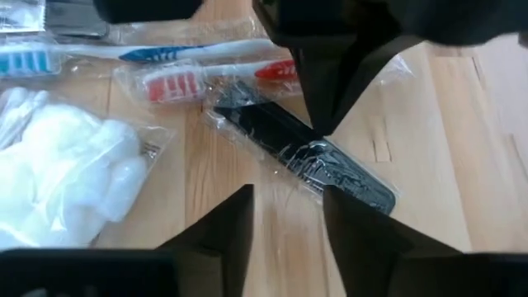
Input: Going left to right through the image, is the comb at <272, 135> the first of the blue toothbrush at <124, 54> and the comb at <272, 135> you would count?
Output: No
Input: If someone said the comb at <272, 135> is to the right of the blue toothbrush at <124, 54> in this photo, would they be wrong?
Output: No
